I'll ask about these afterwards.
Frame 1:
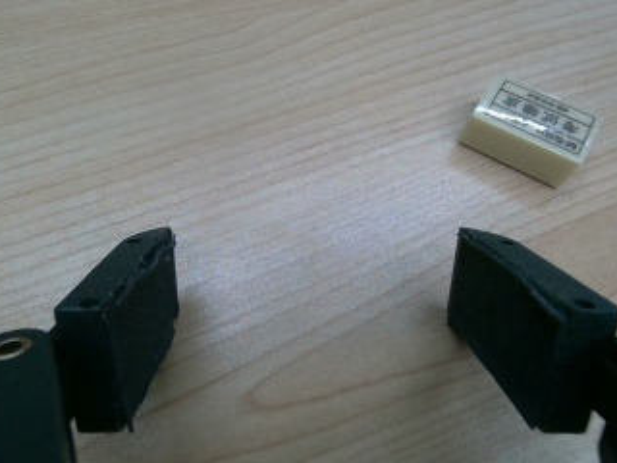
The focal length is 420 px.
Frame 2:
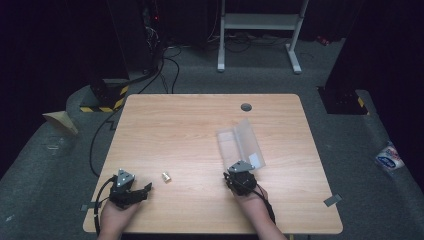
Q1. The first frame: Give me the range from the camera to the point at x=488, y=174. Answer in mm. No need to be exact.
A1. Estimated at 132 mm.

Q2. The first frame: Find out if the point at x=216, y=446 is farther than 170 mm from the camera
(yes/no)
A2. no

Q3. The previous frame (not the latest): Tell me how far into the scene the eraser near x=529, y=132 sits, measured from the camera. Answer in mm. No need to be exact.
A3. Somewhere near 124 mm.

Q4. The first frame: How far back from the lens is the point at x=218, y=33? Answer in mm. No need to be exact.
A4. The depth is 157 mm.

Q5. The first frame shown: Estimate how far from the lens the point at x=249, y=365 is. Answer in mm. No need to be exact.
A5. The point at x=249, y=365 sits about 99 mm away.

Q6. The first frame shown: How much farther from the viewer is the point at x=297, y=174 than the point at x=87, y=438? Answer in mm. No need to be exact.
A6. Roughly 45 mm.

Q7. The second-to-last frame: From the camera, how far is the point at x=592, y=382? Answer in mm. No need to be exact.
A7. 68 mm, roughly.

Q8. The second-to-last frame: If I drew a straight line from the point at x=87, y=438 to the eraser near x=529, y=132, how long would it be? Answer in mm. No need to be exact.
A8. About 136 mm apart.

